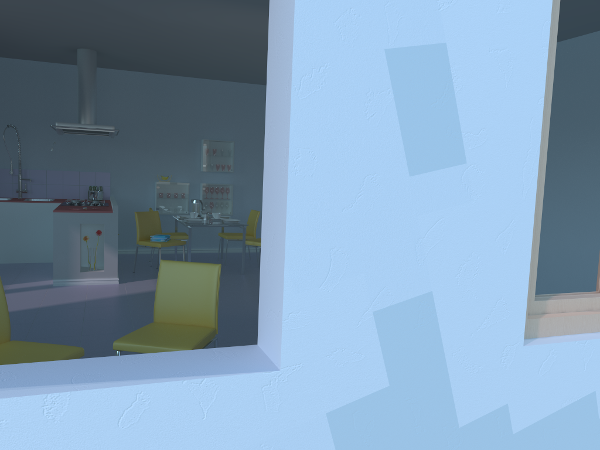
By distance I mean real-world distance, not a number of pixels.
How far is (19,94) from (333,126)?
21.7 ft

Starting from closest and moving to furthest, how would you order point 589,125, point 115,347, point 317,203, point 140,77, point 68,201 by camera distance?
point 317,203 → point 115,347 → point 589,125 → point 68,201 → point 140,77

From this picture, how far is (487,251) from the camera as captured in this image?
1453mm

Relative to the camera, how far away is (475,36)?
1.37 m

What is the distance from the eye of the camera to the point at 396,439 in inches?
55.5

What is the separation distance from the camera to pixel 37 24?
192 inches

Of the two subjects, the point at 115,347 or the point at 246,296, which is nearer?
the point at 115,347

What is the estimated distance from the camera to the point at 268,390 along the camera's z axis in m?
1.26

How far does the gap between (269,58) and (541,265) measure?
4.05m

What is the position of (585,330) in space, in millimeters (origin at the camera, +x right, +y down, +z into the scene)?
(934, 344, 1699)

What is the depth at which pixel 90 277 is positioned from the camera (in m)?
5.26

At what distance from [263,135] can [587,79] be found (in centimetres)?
450

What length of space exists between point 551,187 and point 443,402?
3722 millimetres

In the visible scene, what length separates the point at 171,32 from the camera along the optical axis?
4974mm

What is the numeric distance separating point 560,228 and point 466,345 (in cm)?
348

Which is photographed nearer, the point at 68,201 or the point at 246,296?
the point at 246,296

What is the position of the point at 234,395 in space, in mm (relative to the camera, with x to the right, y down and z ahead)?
(-156, 405, 1231)

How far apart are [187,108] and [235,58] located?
5.27ft

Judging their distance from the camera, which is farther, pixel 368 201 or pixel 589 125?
pixel 589 125

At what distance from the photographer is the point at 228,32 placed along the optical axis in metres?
4.89

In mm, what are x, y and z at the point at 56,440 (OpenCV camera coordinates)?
(-515, 456, 1100)

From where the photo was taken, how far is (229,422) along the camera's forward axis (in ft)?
4.05

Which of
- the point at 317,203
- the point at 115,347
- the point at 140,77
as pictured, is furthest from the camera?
the point at 140,77
